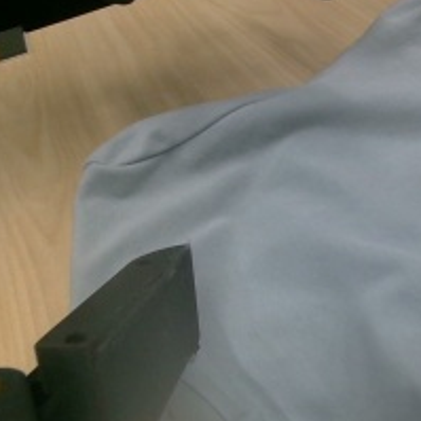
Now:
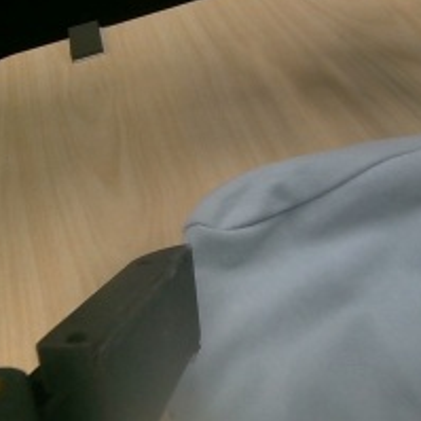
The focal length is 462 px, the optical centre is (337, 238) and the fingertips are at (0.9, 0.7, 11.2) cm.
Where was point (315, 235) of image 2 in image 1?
[192, 169]
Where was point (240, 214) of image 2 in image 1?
[127, 154]
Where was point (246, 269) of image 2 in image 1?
[135, 197]
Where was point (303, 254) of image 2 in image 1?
[181, 183]
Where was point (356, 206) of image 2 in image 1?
[221, 143]
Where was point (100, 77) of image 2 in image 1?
[24, 72]
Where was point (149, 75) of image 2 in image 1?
[67, 68]
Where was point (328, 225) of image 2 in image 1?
[201, 160]
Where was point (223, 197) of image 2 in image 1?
[114, 142]
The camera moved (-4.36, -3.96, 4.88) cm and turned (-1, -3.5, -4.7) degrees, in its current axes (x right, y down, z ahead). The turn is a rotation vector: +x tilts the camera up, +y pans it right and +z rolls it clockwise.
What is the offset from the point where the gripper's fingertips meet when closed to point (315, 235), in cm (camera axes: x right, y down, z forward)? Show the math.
In image 1: (192, 169)
Lens distortion: small
With the camera's turn undone = (192, 169) rotated by (1, 3.5, 4.7) degrees = (228, 152)
Disparity in x = 228 − 315 = -87 px
Pixels from centre = 228 − 337 = -109 px
Depth = (focal length × move right − pixels from centre × move ahead) / disparity = (462 × (-4.36) − (-109) × 4.88) / (-87) = (-2014.32 − (-531.92)) / (-87) = -1482.4 / (-87) = 17.0 cm
Right of the camera = (x − centre x) × depth / focal length = (315 − 337) × 17.0 / 462 = -0.8 cm
Down from the camera = (y − centre y) × depth / focal length = (235 − 238) × 17.0 / 462 = -0.1 cm
From the fingertips = (right, down, depth) − fingertips = (-0.8, -0.1, 17.0) − (0.9, 0.7, 11.2) = (-1.7, -0.8, 5.8) cm
Between the fingers? no
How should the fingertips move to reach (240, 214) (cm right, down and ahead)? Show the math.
In image 1: (127, 154)
Lens distortion: small
With the camera's turn undone = (127, 154) rotated by (1, 3.5, 4.7) degrees = (167, 132)
Disparity in y = 132 − 214 = -82 px
Pixels from centre = 132 − 238 = -106 px
Depth = (focal length × move down − pixels from centre × move ahead) / disparity = (462 × (-3.96) − (-106) × 4.88) / (-82) = (-1829.52 − (-517.28)) / (-82) = -1312.24 / (-82) = 16.0 cm
Right of the camera = (x − centre x) × depth / focal length = (240 − 337) × 16.0 / 462 = -3.4 cm
Down from the camera = (y − centre y) × depth / focal length = (214 − 238) × 16.0 / 462 = -0.8 cm
From the fingertips = (right, down, depth) − fingertips = (-3.4, -0.8, 16.0) − (0.9, 0.7, 11.2) = (-4.3, -1.5, 4.8) cm
Between the fingers? no
